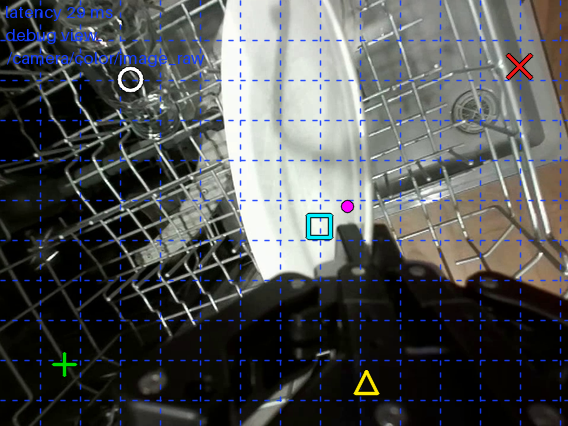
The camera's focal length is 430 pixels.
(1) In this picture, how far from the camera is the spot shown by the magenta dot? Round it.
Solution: Roughly 18 cm.
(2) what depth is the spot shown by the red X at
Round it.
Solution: It's about 74 cm away.
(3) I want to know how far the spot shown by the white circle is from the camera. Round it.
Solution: That's 41 cm.
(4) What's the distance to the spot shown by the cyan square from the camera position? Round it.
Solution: About 21 cm from the camera.
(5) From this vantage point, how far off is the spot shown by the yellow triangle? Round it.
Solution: It's 8 cm away.
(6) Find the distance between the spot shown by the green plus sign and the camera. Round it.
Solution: Around 53 cm.
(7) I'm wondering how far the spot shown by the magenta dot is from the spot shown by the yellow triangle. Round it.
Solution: Straight line: 11 cm.
